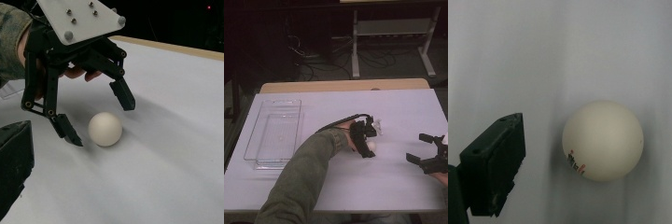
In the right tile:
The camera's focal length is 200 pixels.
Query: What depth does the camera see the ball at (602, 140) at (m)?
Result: 0.091 meters
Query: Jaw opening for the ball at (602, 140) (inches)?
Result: 1.6 inches
